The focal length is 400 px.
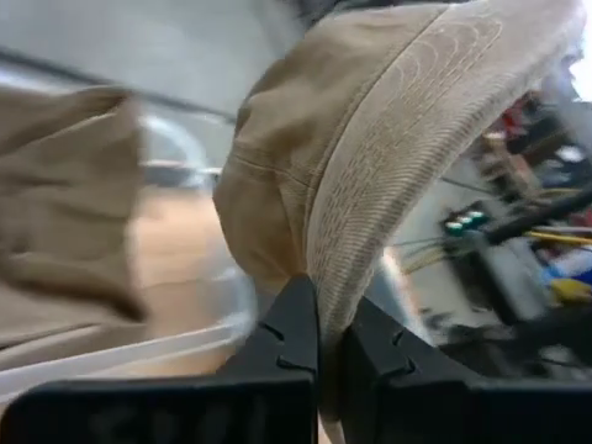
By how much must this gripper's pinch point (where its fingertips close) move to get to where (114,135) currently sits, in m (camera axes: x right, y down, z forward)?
(-0.155, -0.091, 0.210)

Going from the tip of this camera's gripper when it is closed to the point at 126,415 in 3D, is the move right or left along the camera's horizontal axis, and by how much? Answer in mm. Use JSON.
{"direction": "left", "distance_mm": 24}

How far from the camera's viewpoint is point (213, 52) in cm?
260.5

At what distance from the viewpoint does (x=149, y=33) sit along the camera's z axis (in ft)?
7.16

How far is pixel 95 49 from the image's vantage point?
1.80 metres

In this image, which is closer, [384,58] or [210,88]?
[384,58]

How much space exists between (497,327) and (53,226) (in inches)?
24.02

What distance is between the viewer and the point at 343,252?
0.278 ft

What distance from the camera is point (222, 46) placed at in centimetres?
273.7

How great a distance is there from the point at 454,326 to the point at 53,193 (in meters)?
0.61

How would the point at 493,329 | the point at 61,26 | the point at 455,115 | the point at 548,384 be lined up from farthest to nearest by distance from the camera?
the point at 61,26
the point at 493,329
the point at 455,115
the point at 548,384

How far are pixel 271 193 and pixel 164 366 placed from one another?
307 millimetres

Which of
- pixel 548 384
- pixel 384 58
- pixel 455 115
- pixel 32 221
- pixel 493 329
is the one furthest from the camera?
pixel 493 329

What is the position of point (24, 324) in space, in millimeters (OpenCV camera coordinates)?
(-198, 75, 283)

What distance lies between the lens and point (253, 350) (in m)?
0.07

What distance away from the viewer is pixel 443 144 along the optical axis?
2.97 inches

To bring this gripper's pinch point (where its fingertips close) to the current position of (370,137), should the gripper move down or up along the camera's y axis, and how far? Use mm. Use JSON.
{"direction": "up", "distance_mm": 40}

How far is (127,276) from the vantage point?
1.137 ft

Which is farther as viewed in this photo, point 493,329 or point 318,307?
point 493,329

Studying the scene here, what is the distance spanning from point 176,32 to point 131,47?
0.48 m

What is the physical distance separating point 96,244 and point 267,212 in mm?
249

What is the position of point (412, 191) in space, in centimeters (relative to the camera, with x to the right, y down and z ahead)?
(2.2, -0.6, 7.6)

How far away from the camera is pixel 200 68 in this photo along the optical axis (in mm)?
2386

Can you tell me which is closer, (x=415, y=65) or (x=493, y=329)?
(x=415, y=65)

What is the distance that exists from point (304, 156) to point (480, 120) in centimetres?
5.4

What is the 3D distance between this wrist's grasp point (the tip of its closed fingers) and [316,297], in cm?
1.9

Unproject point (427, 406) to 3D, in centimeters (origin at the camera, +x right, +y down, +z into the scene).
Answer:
(1.5, 2.1, 4.6)
